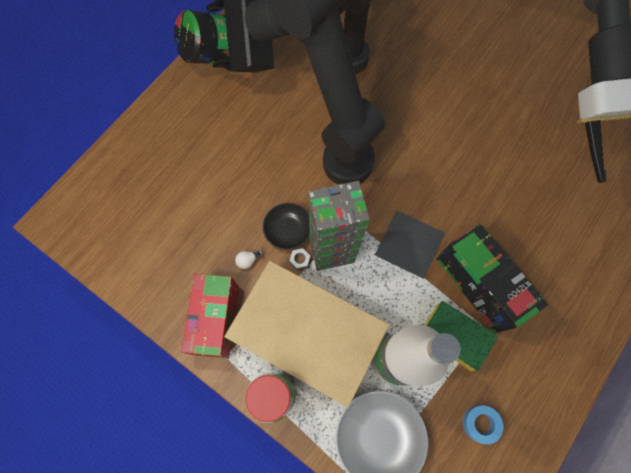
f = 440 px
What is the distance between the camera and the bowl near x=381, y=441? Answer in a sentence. Measured from the camera, the bowl near x=381, y=441 is 27.4in away.
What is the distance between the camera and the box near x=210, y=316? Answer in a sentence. Measured from the camera, the box near x=210, y=316 is 27.0in away.
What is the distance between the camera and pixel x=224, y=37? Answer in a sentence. Measured from the camera, pixel x=224, y=37 is 31.9in away.
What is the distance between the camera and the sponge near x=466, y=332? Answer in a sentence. Measured from the camera, the sponge near x=466, y=332 is 28.5in away.
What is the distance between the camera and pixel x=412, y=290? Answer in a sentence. Measured from the camera, pixel x=412, y=290 is 30.6in away.
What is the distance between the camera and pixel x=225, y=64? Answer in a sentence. Measured from the camera, pixel x=225, y=64 is 31.7in away.
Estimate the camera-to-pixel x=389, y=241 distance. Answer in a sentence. The range from the camera to pixel x=389, y=241 is 31.6in.
